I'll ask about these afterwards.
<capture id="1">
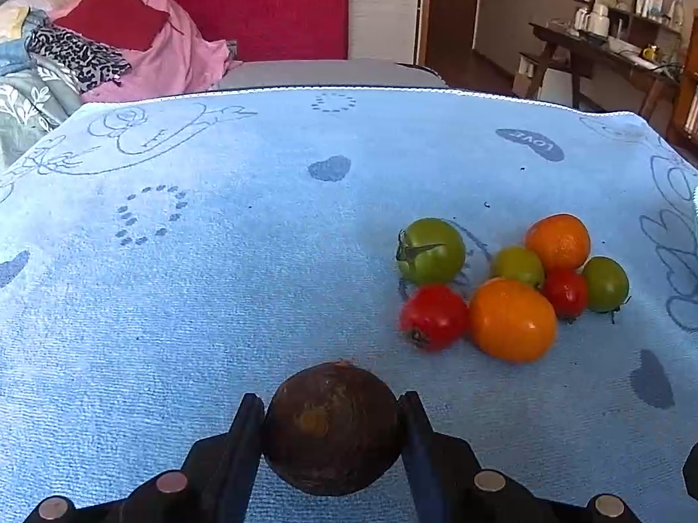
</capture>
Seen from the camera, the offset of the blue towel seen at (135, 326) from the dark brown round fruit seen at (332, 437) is 93mm to the left, 24mm up and 75mm forward.
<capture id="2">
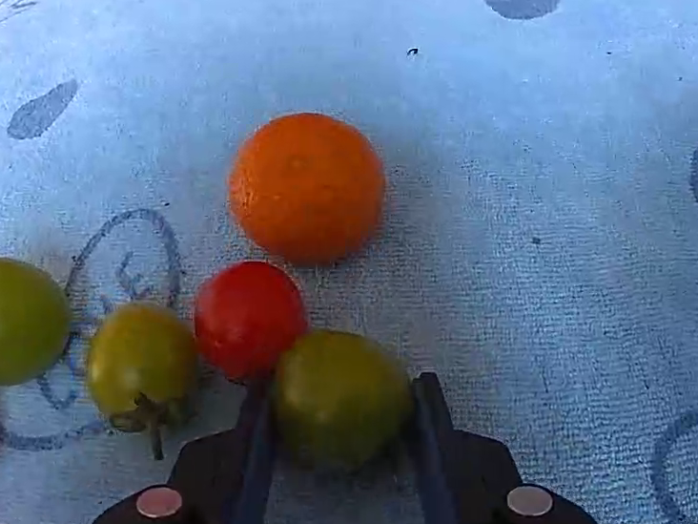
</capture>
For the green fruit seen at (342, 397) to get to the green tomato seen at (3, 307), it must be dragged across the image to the left.
